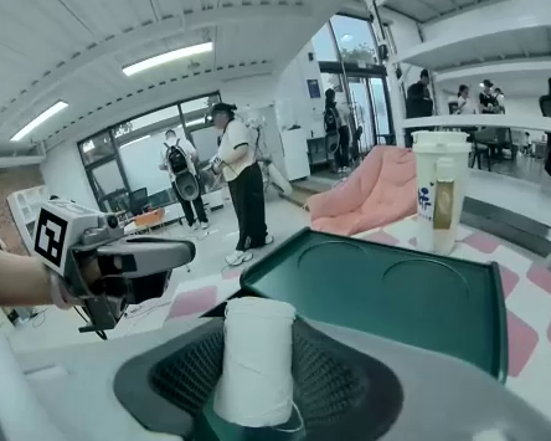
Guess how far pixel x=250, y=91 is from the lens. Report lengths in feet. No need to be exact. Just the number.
12
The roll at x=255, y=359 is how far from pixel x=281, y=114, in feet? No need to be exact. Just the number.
15
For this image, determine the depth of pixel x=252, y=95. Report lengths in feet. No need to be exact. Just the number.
12
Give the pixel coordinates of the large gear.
not in view
